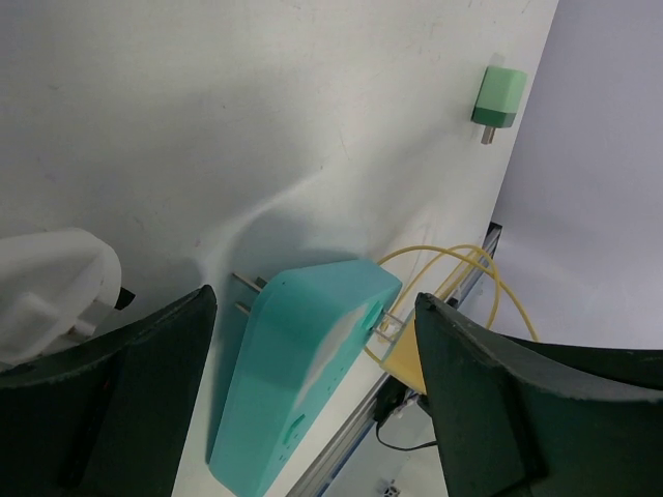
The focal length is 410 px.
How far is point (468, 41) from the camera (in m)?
0.275
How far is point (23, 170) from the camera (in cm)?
9.4
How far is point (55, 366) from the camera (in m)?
0.078
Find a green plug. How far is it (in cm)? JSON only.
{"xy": [502, 87], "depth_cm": 32.3}
